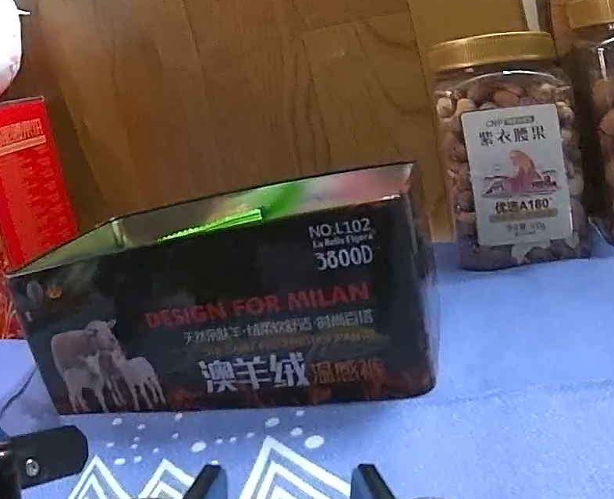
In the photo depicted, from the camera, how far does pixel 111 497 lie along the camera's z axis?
0.693 feet

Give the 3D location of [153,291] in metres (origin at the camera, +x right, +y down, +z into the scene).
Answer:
(-0.068, 0.018, 0.251)

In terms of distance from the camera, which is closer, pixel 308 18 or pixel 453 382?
pixel 453 382

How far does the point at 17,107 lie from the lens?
1.475 ft

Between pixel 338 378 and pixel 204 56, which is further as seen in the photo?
pixel 204 56

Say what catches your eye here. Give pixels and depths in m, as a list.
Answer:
- tin (239, 324): 0.247 m

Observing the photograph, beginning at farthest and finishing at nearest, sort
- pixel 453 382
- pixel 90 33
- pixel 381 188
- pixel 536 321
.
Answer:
pixel 90 33 → pixel 381 188 → pixel 536 321 → pixel 453 382

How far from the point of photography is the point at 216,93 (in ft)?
1.600

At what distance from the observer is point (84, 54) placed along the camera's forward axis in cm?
49.8

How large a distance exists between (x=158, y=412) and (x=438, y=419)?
13.8 cm

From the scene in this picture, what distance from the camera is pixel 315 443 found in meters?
0.219

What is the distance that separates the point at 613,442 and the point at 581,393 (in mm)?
33

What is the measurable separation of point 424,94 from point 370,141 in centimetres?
6.0

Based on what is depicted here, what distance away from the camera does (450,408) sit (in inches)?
8.69

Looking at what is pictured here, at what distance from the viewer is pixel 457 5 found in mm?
425

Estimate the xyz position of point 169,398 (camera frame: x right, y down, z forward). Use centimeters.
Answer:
(-6.6, 7.0, 26.7)

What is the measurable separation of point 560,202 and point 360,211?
0.643 feet

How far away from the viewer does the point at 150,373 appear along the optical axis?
0.869 feet
